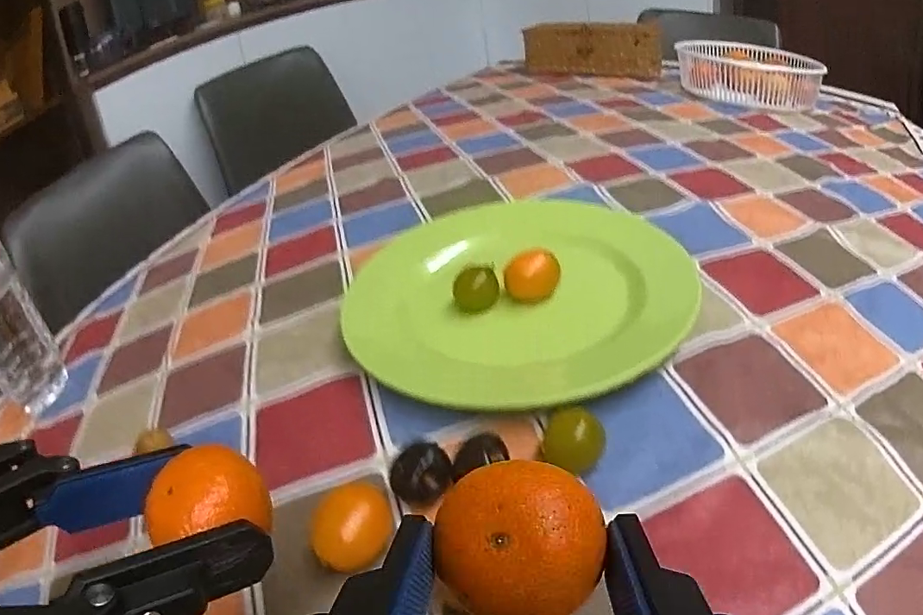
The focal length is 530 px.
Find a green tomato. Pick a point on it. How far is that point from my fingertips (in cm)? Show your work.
Where the fingertips would meet: at (524, 531), depth ≈ 12.9 cm
Green tomato: at (576, 438), depth ≈ 22.5 cm
Ahead = object depth - fingertip depth = 22.5 - 12.9 = 9.6 cm
Right of the fingertips ≈ 2.3 cm
Down from the fingertips ≈ -1.4 cm
Total distance = √(ahead² + right² + down²) = √(9.6² + 2.3² + (-1.4)²) = 10.0 cm
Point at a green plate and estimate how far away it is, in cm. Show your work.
Pixel: (624, 306)
Opposite edges: (342, 313), (699, 298)
Size in pixels = √((699 - 342)² + (313 - 298)²) = 357 px
Real size ≈ 21.3 cm
Distance = focal length · real size / size in pixels = 530 · 21.3 / 357 = 31.6 cm
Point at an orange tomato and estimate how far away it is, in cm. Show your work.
Pixel: (533, 274)
Opposite edges: (503, 275), (560, 275)
Size in pixels = 560 - 503 = 57 px
Real size ≈ 3.4 cm
Distance = focal length · real size / size in pixels = 530 · 3.4 / 57 = 31.6 cm
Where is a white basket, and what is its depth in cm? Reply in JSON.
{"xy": [719, 72], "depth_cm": 69.9}
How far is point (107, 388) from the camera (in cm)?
32.0
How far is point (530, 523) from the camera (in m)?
0.107
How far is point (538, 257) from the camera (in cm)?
31.4
